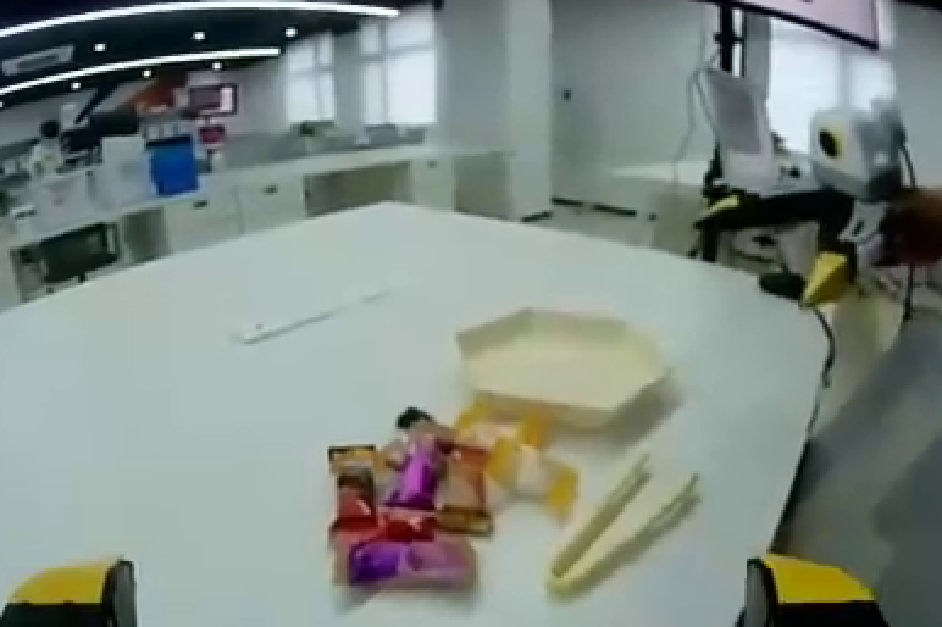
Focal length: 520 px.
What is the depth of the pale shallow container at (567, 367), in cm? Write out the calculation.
Physical size ~ 20.5 cm
Edges: (462, 359), (661, 379)
Size in the image = sqrt((661 - 462)**2 + (379 - 359)**2) = 200 px
Distance from the camera = focal length * physical size / size in the image = 520 * 20.5 / 200 = 53.3 cm
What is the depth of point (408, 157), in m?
3.184
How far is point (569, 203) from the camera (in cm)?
502.2
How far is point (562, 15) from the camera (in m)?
4.356
